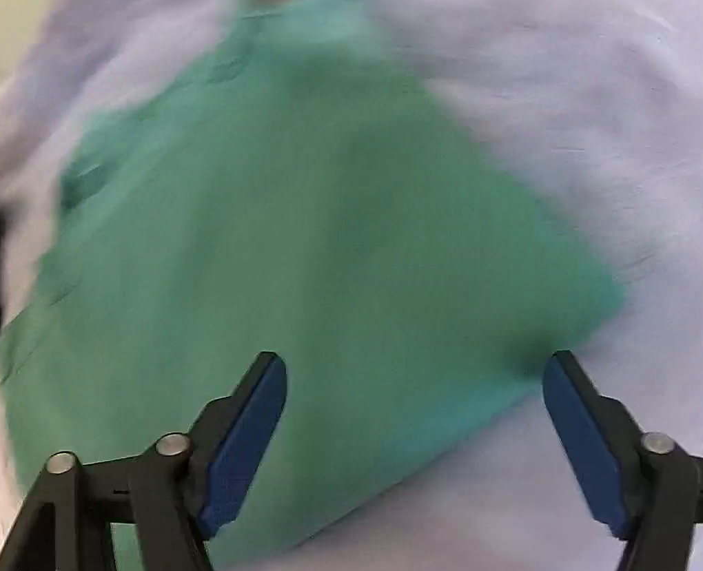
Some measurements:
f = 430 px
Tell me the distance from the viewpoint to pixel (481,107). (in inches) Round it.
7in.
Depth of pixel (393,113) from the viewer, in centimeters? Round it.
Looks like 18cm.
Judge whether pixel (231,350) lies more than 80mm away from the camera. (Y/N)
Y
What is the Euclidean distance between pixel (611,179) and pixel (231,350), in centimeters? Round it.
That's roughly 18cm.
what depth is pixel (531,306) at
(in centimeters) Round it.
It's roughly 14cm from the lens.
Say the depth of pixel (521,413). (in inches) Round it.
Close to 6in.
